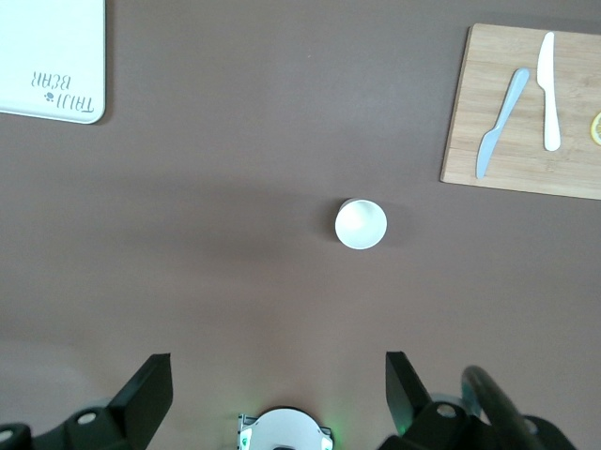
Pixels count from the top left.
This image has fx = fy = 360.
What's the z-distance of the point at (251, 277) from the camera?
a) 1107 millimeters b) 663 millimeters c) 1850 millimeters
b) 663 millimeters
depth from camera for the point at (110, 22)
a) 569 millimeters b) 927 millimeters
a) 569 millimeters
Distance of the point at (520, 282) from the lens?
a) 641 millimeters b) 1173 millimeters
a) 641 millimeters
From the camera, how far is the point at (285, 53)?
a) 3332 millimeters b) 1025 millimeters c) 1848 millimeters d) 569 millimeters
d) 569 millimeters
